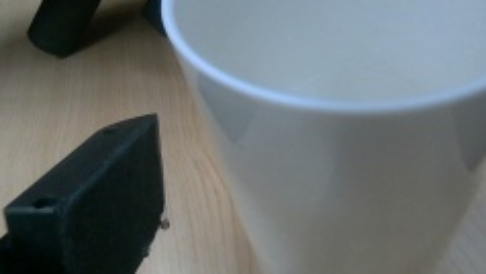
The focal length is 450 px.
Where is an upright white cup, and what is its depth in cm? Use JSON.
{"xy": [362, 90], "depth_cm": 14.0}
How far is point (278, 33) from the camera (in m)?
0.125
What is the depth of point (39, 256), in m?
0.062
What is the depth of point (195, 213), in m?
0.169
